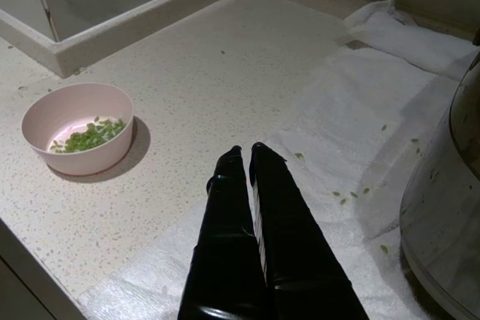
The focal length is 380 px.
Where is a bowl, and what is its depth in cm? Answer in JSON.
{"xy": [61, 114], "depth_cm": 45.4}
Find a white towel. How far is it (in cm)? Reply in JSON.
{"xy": [376, 98], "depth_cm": 48.3}
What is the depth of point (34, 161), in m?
0.433
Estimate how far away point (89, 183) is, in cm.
40.9
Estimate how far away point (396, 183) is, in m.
0.393
